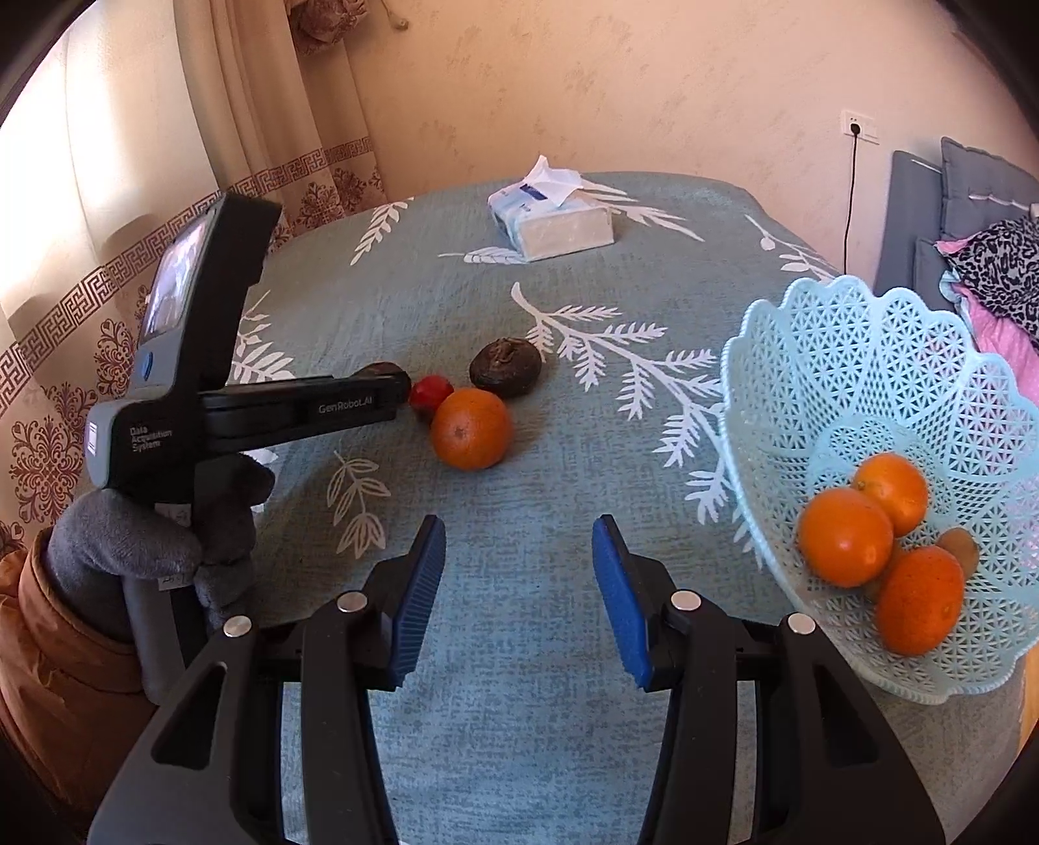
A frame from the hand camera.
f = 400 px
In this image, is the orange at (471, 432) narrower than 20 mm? No.
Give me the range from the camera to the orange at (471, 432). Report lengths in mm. 178
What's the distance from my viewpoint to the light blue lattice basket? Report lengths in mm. 170
